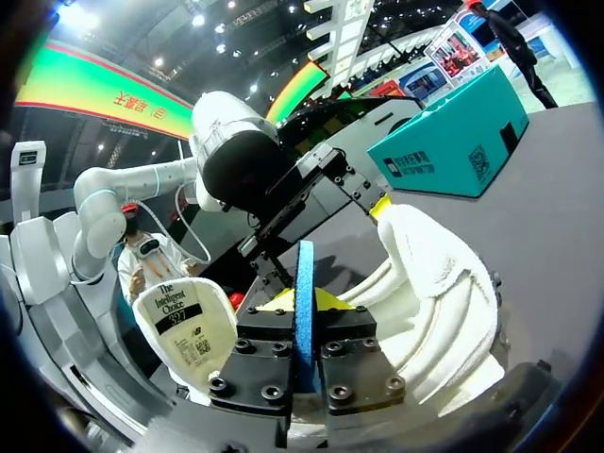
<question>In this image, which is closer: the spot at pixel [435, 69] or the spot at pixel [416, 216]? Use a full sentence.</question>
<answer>Comparing how far the spot at pixel [435, 69] and the spot at pixel [416, 216] are from the camera, the nearer is the spot at pixel [416, 216].</answer>
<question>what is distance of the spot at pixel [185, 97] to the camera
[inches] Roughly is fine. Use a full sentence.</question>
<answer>The spot at pixel [185, 97] appears at a camera distance of 169 inches.</answer>
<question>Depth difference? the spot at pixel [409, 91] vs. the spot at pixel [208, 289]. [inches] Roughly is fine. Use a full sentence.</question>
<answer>Along the optical axis, the spot at pixel [409, 91] is offset behind the spot at pixel [208, 289] by 202 inches.</answer>
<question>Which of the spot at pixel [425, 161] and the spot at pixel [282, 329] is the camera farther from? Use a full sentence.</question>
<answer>Between the spot at pixel [425, 161] and the spot at pixel [282, 329], the one lying at greater depth is the spot at pixel [425, 161].</answer>
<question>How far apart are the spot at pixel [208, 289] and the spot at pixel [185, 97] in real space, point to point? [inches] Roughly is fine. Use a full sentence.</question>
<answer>Measured point to point, the spot at pixel [208, 289] and the spot at pixel [185, 97] are 255 inches apart.</answer>
